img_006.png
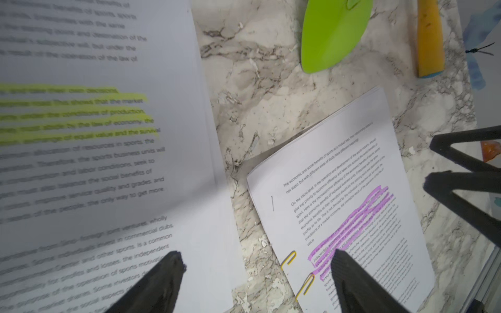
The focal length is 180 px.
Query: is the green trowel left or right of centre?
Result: Right
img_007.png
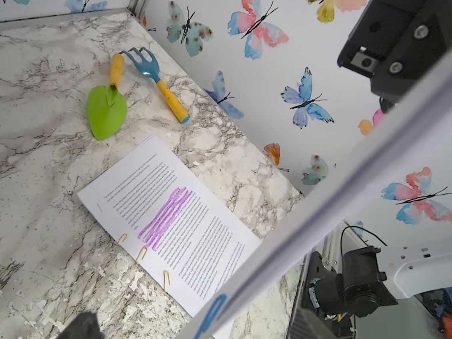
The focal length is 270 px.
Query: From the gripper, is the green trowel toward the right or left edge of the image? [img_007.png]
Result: Left
